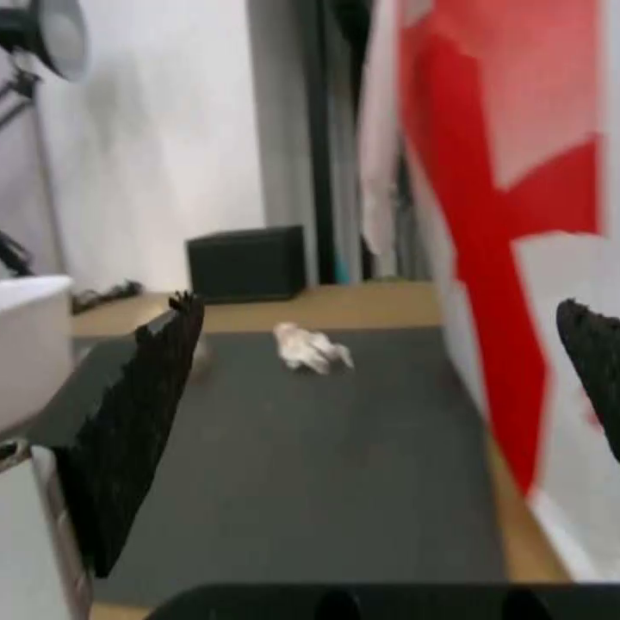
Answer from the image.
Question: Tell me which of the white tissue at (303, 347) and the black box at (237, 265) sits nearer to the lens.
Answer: The white tissue

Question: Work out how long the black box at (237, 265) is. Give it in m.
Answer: 0.217 m

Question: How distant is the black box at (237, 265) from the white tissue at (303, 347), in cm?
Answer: 34.1 cm

